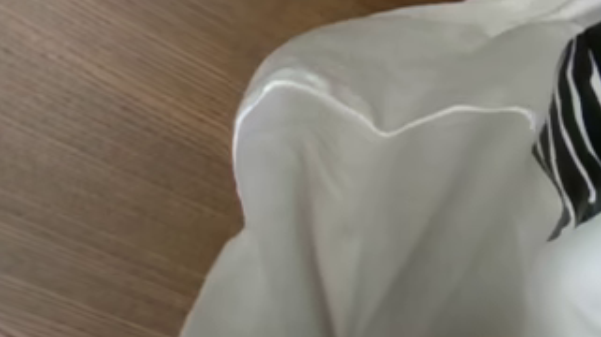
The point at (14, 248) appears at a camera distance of 29.7 cm.
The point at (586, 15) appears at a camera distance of 31.2 cm.
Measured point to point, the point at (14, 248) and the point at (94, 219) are 3.9 cm apart.
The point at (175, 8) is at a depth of 30.2 cm.
